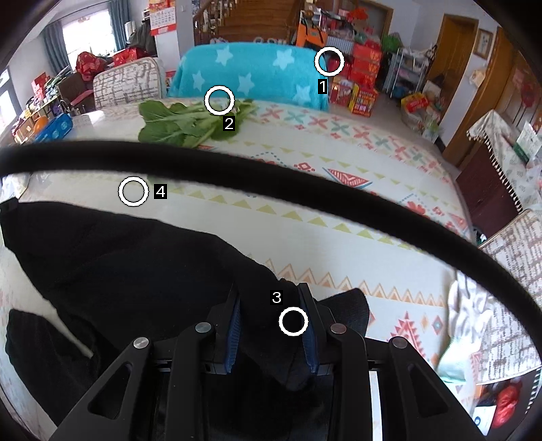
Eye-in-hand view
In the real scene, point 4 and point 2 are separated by 315 mm, point to point.
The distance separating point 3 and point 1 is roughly 2787 mm.
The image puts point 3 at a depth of 120 mm.
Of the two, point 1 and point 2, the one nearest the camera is point 2.
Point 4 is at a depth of 272 mm.
